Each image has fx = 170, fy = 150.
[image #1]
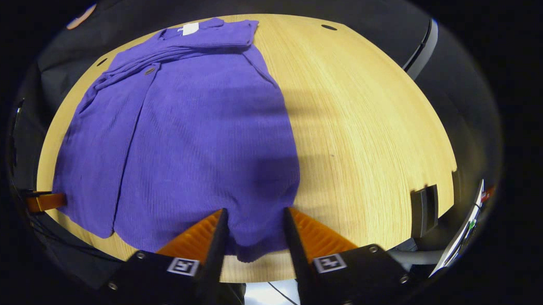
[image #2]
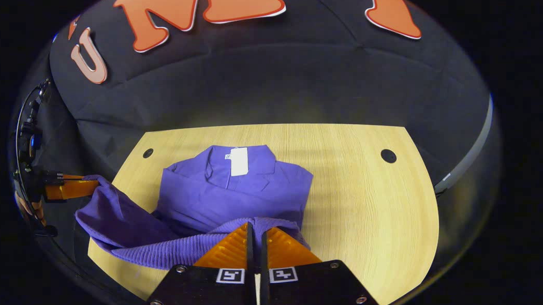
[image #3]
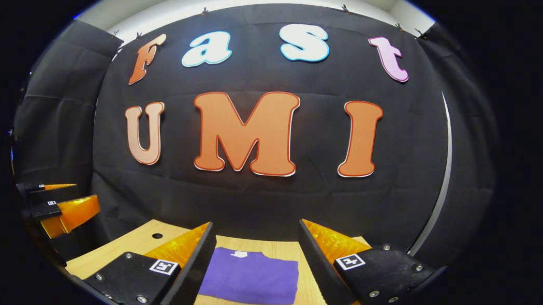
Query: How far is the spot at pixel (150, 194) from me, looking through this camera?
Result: The spot at pixel (150, 194) is at a depth of 60.7 centimeters.
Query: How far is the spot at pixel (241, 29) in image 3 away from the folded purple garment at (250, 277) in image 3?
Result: The spot at pixel (241, 29) in image 3 and the folded purple garment at (250, 277) in image 3 sit about 101.2 centimeters from each other.
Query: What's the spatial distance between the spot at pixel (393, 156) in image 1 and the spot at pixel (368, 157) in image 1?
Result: Straight-line distance, the spot at pixel (393, 156) in image 1 to the spot at pixel (368, 157) in image 1: 5.0 centimeters.
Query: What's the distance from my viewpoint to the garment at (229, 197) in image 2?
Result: The estimated depth of the garment at (229, 197) in image 2 from the camera is 34.6 centimeters.
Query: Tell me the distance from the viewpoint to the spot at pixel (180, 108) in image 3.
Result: Seen from the camera, the spot at pixel (180, 108) in image 3 lies at a depth of 51.7 centimeters.
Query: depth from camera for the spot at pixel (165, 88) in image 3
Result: From where the picture was taken, the spot at pixel (165, 88) in image 3 is about 51.7 centimeters away.
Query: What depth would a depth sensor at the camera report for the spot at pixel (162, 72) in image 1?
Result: The distance between the camera and the spot at pixel (162, 72) in image 1 comes out to 18.8 centimeters.
